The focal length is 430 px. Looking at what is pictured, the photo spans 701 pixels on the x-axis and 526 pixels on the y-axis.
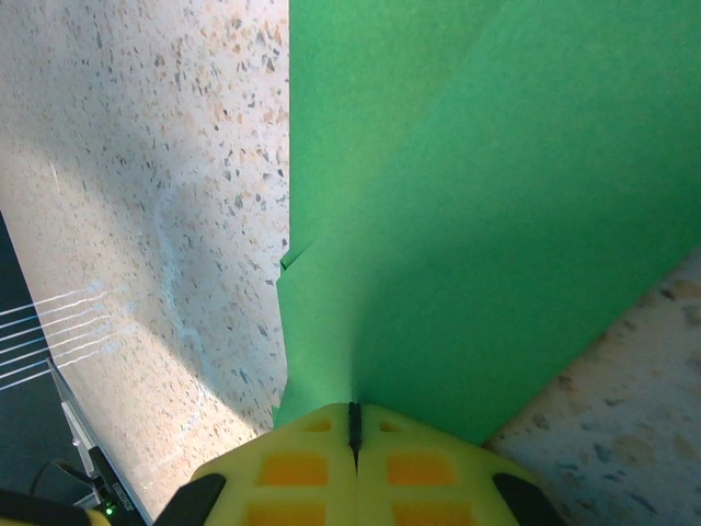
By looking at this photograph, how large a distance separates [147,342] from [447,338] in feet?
0.589

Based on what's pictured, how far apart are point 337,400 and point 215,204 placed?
0.197 feet

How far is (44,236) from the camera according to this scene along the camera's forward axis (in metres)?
0.330

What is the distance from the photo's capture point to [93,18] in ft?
0.445

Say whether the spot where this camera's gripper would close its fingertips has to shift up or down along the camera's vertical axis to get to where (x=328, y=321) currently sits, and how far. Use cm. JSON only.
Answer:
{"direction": "up", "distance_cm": 2.3}

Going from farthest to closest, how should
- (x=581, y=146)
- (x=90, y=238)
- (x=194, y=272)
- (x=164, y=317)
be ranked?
(x=90, y=238), (x=164, y=317), (x=194, y=272), (x=581, y=146)

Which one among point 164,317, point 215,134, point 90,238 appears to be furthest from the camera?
point 90,238

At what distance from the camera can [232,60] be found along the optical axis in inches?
3.54

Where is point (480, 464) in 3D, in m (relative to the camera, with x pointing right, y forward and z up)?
(0.020, 0.065, -0.030)

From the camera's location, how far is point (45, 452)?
0.675m

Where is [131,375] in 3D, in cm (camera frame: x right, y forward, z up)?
(-13.0, 25.2, -6.4)

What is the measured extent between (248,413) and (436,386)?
3.45 inches

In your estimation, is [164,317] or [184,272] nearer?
[184,272]

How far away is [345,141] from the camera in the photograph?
0.240ft

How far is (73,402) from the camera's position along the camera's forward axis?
0.565 m

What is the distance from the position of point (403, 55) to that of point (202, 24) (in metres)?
0.058

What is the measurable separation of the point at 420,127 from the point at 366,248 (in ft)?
0.076

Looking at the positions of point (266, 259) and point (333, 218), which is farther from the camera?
point (266, 259)

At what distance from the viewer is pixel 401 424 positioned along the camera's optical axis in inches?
3.11

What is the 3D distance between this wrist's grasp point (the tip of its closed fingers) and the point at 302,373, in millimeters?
20

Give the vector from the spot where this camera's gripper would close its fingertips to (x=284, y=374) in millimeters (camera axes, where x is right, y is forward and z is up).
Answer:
(-20, 22, 6)

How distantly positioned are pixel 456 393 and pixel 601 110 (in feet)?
0.156

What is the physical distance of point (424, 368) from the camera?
0.076 meters

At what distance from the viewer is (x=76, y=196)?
0.725 feet

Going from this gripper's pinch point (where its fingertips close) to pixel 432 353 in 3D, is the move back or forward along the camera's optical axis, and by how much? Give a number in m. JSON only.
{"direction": "back", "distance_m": 0.020}

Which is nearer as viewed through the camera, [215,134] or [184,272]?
[215,134]

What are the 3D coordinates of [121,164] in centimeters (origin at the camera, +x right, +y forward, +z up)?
(-8.6, 15.8, 3.8)
